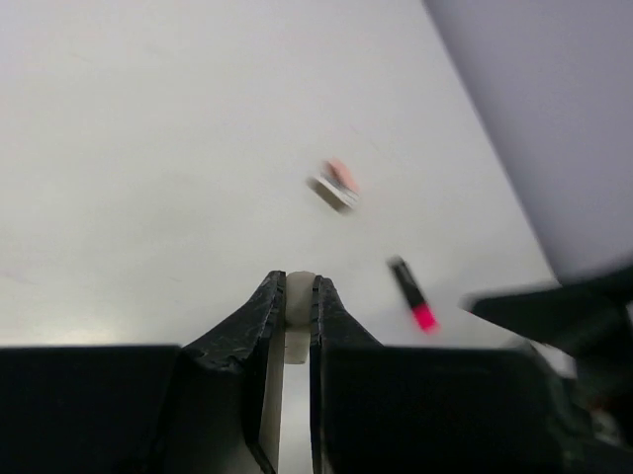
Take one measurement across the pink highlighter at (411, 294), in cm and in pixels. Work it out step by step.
Actual span ≈ 11.3 cm
Edges: (393, 257), (430, 331)
Span in pixels = √((430 - 393)² + (331 - 257)²) = 83 px
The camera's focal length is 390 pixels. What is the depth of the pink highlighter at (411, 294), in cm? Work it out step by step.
Distance from the camera = focal length × actual span / span in pixels = 390 × 11.3 / 83 = 53.1 cm
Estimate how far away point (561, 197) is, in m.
0.681
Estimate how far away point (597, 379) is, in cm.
22.8
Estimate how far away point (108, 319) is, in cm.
37.5
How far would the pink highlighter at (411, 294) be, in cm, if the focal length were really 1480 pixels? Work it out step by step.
Distance from the camera = focal length × actual span / span in pixels = 1480 × 11.3 / 83 = 201.5 cm
